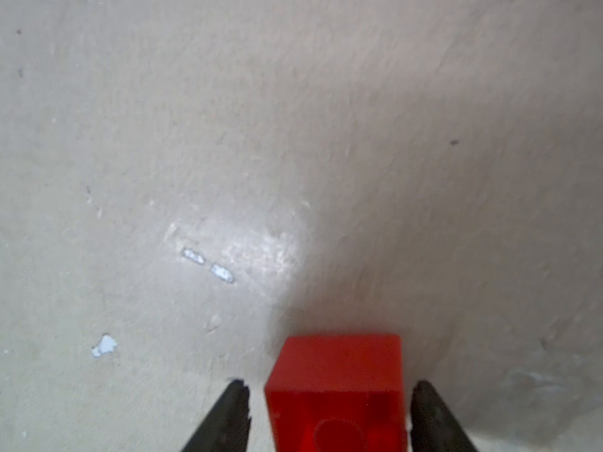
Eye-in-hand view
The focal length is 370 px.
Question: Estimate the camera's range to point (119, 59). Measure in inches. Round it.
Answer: That's 4 in.

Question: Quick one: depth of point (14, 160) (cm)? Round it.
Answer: Its depth is about 12 cm.

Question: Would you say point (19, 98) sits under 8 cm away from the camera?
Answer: nope

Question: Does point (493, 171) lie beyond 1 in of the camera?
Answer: yep

